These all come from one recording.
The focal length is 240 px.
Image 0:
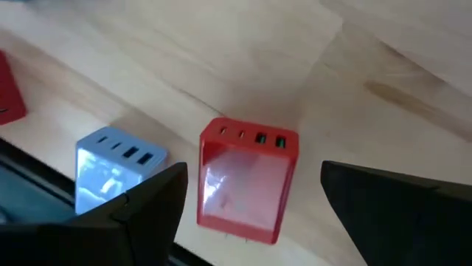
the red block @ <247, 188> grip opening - 1.7 inches
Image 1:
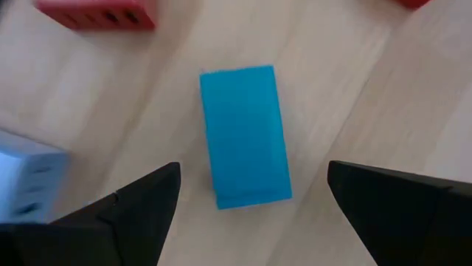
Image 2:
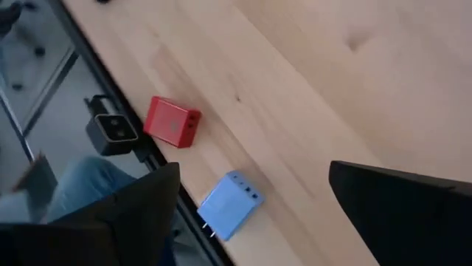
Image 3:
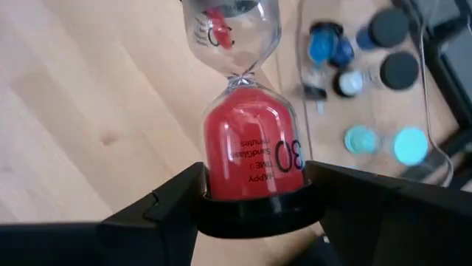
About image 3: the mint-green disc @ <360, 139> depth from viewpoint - 13.9 inches
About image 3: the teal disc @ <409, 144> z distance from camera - 11.0 inches
